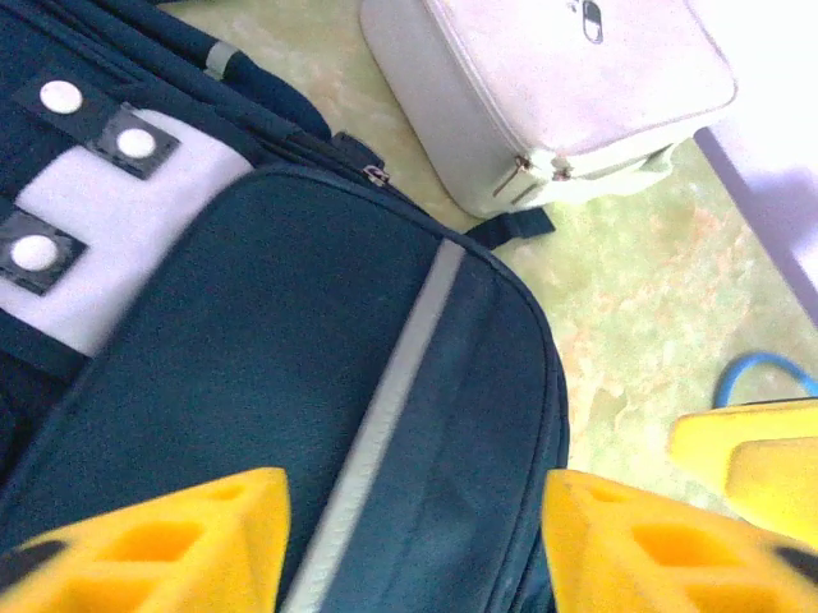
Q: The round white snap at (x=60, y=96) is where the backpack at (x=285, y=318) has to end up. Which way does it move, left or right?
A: Left
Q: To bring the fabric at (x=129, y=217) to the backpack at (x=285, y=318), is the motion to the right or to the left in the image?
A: Right
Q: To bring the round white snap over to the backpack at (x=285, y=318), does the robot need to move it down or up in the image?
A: Down
